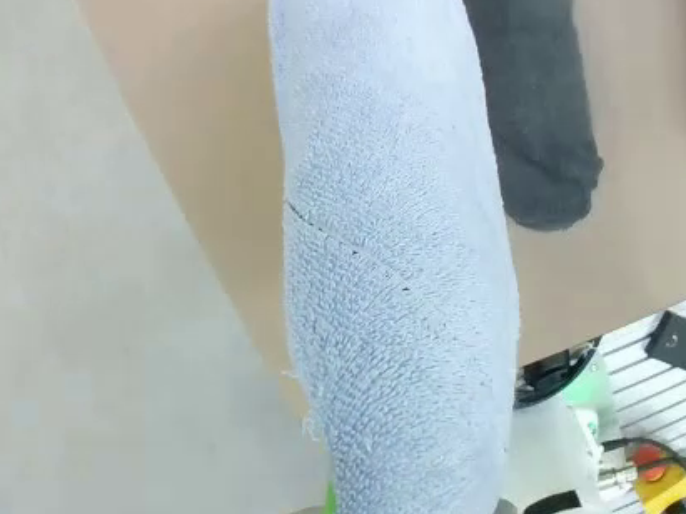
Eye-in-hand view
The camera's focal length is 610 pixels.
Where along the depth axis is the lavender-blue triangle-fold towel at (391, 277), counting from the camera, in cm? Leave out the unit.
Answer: 12.4
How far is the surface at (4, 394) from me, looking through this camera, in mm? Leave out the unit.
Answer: 1574
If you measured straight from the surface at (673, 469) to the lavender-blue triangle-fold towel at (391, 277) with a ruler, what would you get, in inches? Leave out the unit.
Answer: 29.1
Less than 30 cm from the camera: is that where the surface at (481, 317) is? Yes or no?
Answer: yes
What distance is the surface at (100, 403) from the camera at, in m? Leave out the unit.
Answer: 1.577
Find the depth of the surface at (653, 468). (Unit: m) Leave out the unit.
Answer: 0.678
